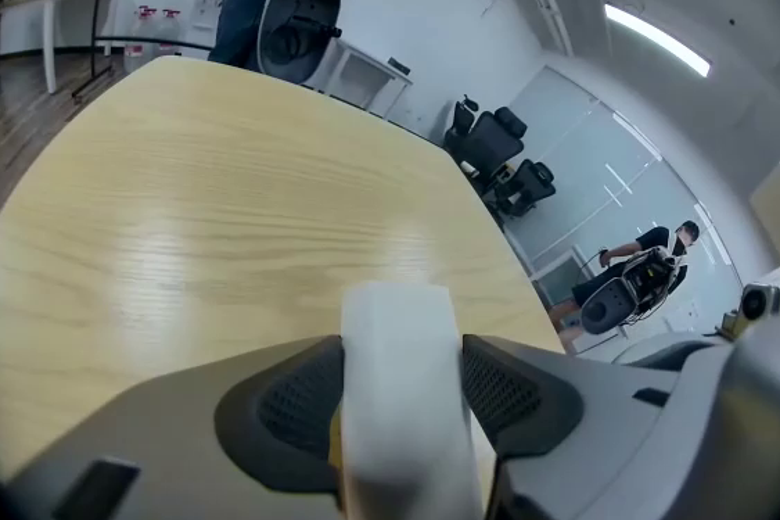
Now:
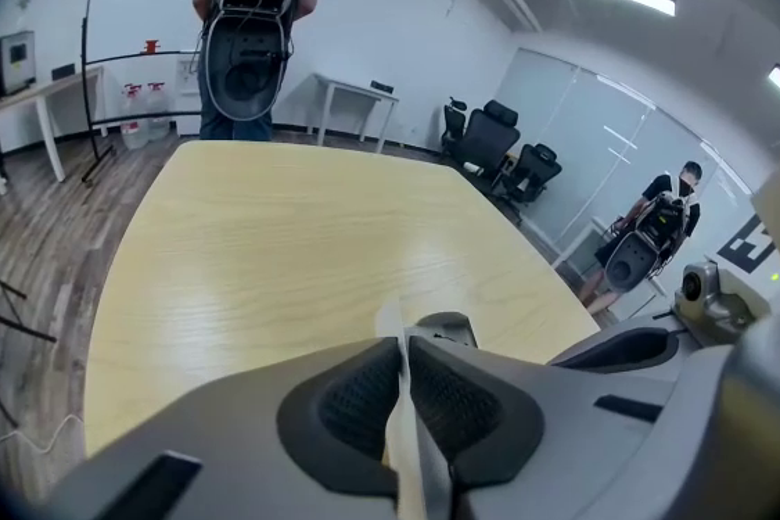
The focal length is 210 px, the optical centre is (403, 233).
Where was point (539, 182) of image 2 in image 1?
[530, 199]
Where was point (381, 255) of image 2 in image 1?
[335, 210]
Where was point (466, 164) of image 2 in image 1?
[463, 163]
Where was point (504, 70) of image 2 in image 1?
[525, 82]
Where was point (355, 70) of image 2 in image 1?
[376, 43]
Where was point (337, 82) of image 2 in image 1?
[354, 49]
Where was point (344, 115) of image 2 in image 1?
[353, 85]
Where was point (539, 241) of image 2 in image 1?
[518, 255]
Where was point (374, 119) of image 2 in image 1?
[383, 97]
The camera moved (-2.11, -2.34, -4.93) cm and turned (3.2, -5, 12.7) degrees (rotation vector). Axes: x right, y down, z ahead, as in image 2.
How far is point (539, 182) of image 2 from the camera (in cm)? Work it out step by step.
Match in image 1: (530, 199)
Lens distortion: too large to triangulate
Estimated depth ~ 246.7 cm
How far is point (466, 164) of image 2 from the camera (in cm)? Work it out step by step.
Match in image 1: (463, 163)
Lens distortion: small
With the camera's turn undone = (463, 163) rotated by (-3.2, 5, -12.7) degrees = (466, 161)
Disparity in y = 161 - 164 = -3 px, too small to triangulate
Estimated depth ~ 206.6 cm
